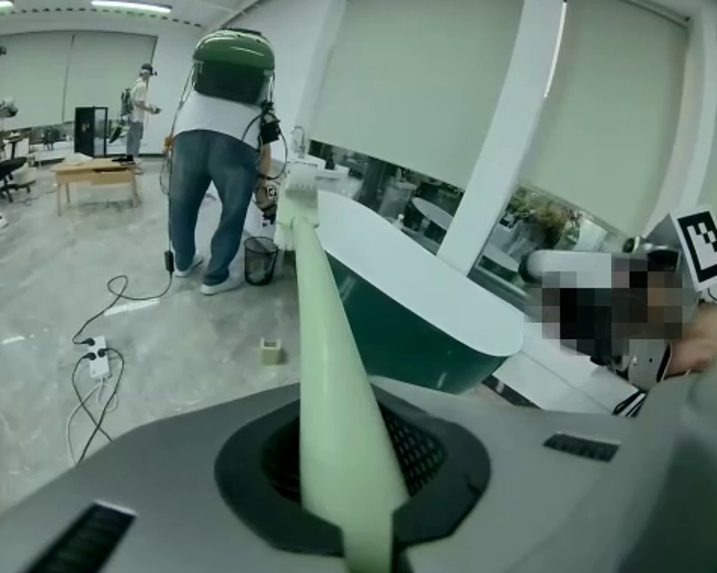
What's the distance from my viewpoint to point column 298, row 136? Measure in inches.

Maybe 60.1 in.

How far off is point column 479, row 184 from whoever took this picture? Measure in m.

1.055 m, roughly.

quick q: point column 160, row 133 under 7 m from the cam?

Yes

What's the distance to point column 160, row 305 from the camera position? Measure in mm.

I'd say 1029 mm.

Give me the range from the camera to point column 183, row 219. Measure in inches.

I'd say 39.3 in.

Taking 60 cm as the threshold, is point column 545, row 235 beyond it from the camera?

Yes

